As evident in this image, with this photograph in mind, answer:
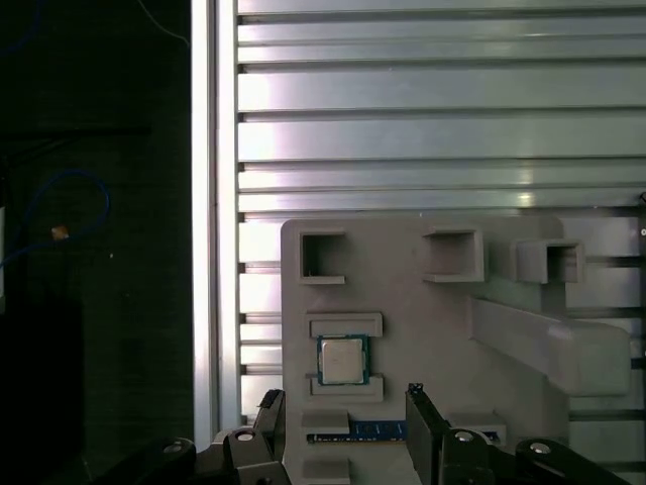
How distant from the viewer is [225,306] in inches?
12.35

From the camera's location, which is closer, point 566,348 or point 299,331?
point 566,348

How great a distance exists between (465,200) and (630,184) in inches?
5.15

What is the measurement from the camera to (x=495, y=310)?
0.851 ft

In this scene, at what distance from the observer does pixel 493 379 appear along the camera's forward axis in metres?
0.30

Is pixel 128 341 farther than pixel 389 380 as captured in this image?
Yes

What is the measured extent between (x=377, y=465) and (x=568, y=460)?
0.24 m

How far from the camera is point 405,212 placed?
31.4 cm

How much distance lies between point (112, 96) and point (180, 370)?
834 mm

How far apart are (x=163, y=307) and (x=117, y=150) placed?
0.49m

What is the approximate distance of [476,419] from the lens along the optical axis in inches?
11.48

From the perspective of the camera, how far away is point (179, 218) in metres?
1.17

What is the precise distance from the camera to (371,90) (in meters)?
0.32

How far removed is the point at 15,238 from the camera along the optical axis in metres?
1.17

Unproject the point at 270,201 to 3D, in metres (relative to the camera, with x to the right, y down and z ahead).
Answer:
(-0.042, -0.036, 0.316)

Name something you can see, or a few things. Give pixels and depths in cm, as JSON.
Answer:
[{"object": "cpu", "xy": [342, 358], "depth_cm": 29.1}]

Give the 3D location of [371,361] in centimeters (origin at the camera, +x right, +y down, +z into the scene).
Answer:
(3.7, 8.7, 30.4)

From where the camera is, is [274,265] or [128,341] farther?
[128,341]
